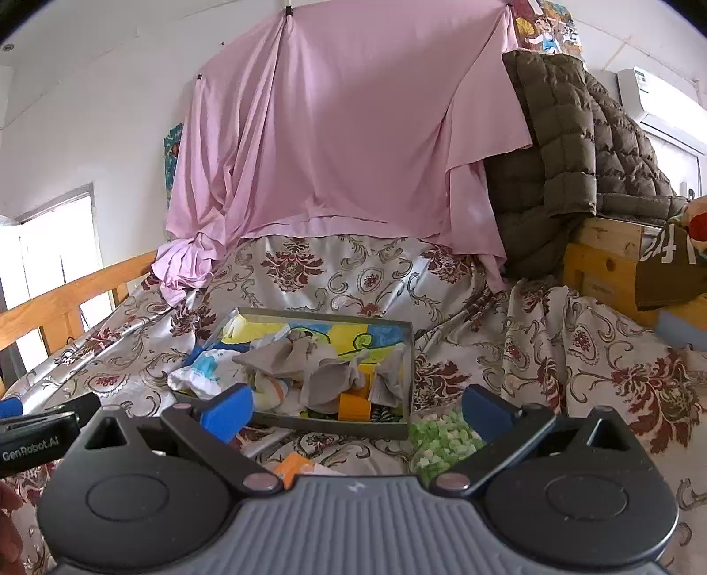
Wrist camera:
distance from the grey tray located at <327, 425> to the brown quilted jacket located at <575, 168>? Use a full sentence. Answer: From the grey tray located at <327, 425> to the brown quilted jacket located at <575, 168> it is 67 cm.
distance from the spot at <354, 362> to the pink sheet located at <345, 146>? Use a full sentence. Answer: From the spot at <354, 362> to the pink sheet located at <345, 146> it is 84 cm.
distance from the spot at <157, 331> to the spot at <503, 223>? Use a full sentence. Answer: From the spot at <157, 331> to the spot at <503, 223> it is 81 cm.
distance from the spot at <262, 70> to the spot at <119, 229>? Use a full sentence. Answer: From the spot at <262, 70> to the spot at <119, 229> it is 93 cm.
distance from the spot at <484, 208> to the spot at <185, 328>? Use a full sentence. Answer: From the spot at <484, 208> to the spot at <185, 328> it is 73 cm.
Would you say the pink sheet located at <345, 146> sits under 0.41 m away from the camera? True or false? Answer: False
